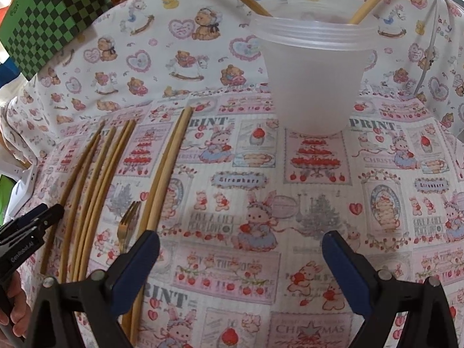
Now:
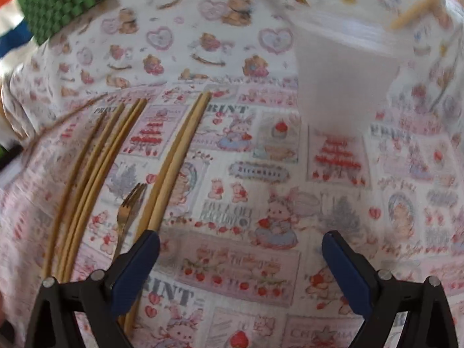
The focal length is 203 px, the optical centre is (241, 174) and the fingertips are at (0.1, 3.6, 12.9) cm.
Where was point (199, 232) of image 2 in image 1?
[188, 241]
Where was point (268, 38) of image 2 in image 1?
[239, 47]
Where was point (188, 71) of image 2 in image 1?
[170, 88]
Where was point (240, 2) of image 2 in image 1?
[206, 17]
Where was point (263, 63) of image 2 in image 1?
[239, 72]
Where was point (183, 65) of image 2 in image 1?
[164, 83]
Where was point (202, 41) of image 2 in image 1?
[178, 59]
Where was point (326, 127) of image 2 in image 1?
[302, 128]
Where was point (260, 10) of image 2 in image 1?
[226, 21]
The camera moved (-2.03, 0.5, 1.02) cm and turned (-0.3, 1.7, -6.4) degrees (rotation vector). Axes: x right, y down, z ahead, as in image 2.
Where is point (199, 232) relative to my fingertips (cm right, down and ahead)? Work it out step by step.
Same point in image 1: (188, 241)
Lens distortion: too large to triangulate
Estimated depth: about 12.7 cm
Right of the camera: about -2.7 cm
Down from the camera: about 3.8 cm
From the fingertips = (right, down, depth) - fingertips = (-2.7, 3.8, 12.7) - (0.1, 3.6, 12.9) = (-2.8, 0.2, -0.2) cm
Between the fingers? maybe
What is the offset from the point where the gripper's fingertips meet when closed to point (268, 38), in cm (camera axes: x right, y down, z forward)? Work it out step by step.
Same point in image 1: (239, 47)
Lens distortion: too large to triangulate
Estimated depth: about 17.1 cm
Right of the camera: about 2.8 cm
Down from the camera: about -13.9 cm
From the fingertips = (right, down, depth) - fingertips = (2.8, -13.9, 17.1) - (0.1, 3.6, 12.9) = (2.7, -17.5, 4.2) cm
Between the fingers? no
